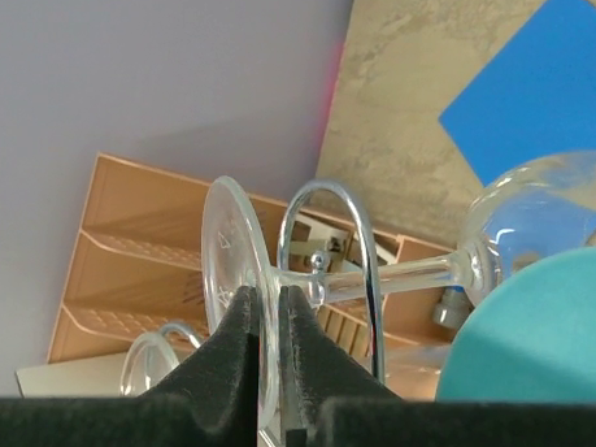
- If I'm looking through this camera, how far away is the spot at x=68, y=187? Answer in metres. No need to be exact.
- That's 0.59 m.
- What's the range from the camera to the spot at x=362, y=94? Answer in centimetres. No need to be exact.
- Looks like 69 cm.
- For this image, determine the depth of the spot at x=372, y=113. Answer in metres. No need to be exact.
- It's roughly 0.67 m from the lens.
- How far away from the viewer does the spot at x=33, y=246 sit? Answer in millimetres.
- It's about 573 mm away.
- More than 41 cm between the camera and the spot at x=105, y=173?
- Yes.
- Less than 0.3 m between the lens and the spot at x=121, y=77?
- No.
